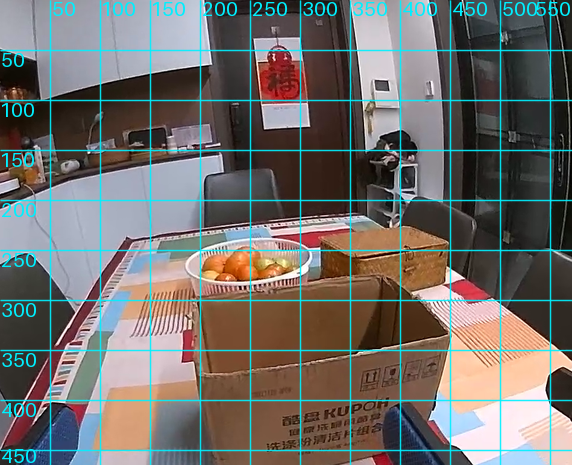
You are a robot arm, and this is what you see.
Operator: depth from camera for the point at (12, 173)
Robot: 1.53 metres
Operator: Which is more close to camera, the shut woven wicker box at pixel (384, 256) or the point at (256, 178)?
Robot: the shut woven wicker box at pixel (384, 256)
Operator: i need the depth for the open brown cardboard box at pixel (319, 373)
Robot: 0.28 metres
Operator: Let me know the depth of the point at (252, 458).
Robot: 0.30 metres
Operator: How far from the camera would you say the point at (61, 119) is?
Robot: 2.01 metres
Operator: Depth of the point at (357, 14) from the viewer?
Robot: 2.26 metres
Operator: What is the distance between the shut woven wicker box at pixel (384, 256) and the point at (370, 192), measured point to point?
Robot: 1.94 metres
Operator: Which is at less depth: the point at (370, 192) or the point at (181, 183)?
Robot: the point at (181, 183)
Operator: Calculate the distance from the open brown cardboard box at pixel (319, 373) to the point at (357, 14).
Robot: 2.64 metres
